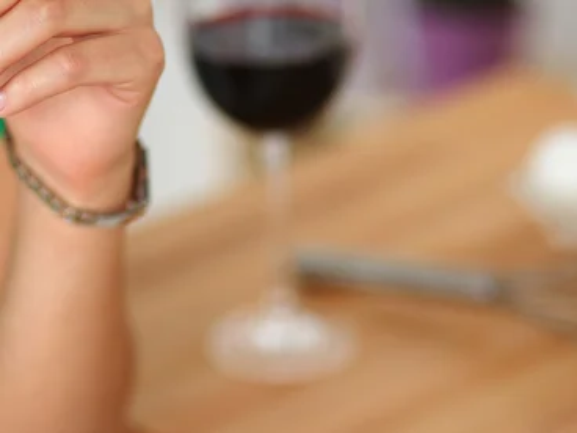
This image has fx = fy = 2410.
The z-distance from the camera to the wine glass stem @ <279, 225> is 51in.
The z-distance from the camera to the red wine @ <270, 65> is 46in.
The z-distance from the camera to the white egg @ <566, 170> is 48in.
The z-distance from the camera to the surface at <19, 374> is 44in.
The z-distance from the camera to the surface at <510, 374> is 48in.
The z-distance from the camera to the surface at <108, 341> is 44in.
